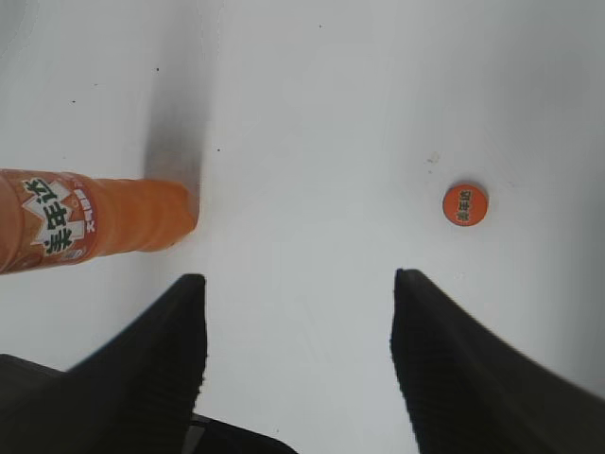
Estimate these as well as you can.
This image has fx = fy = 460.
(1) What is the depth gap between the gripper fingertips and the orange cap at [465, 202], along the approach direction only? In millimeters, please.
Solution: 197
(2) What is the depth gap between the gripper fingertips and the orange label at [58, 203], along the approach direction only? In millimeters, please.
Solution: 146
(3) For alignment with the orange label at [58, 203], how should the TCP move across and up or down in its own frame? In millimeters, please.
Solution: left by 134 / down by 32
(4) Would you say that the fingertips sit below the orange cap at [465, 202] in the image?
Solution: yes
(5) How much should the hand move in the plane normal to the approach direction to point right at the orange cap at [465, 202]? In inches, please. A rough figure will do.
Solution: right by 5 / down by 2
